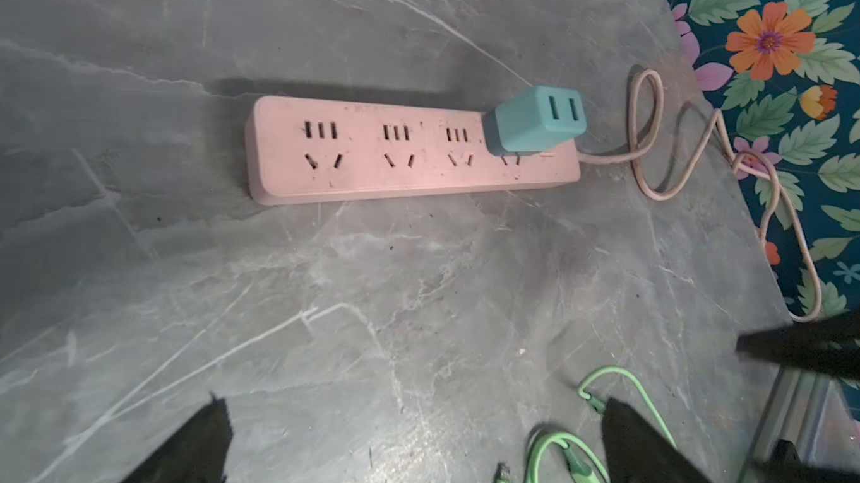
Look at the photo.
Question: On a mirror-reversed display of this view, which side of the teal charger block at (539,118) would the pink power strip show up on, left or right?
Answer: right

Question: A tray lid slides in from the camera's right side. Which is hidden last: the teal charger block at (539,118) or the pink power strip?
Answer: the pink power strip

